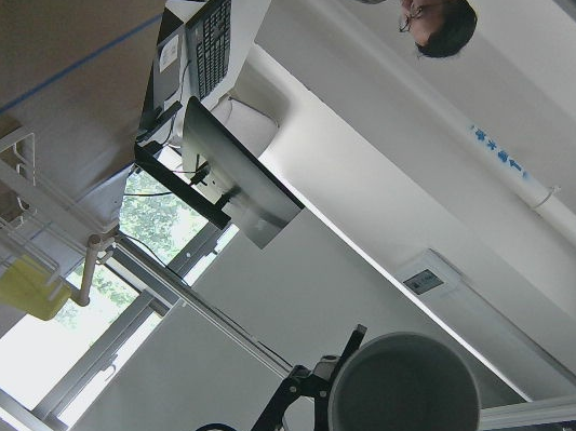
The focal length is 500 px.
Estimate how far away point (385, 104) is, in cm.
243.5
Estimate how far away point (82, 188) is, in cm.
95.5
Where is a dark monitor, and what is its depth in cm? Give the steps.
Position in the image: (229, 176)
Edges: (184, 131), (281, 228)
Apparent span = √((281 − 184)² + (228 − 131)²) = 137 px
Actual span ≈ 31.1 cm
Depth = focal length × actual span / apparent span = 500 × 31.1 / 137 = 113.5 cm
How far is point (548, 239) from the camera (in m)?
2.545
